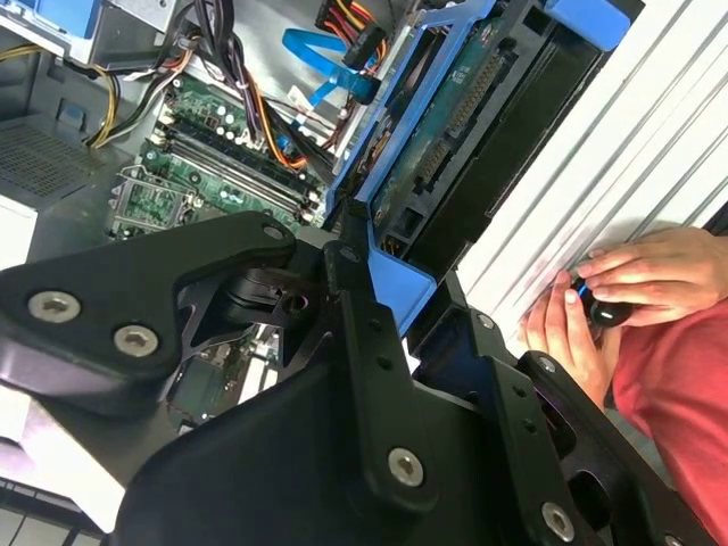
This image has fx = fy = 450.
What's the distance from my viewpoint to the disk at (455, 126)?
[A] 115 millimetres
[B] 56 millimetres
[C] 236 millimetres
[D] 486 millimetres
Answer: [A]
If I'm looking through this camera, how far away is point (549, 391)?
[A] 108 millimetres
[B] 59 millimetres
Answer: [A]
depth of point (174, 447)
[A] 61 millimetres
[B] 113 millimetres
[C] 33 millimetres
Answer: [A]
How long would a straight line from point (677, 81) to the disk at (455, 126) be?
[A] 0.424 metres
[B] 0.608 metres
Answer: [A]
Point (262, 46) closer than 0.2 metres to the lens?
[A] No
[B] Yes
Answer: [A]
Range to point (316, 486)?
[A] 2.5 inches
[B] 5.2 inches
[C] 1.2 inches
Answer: [A]
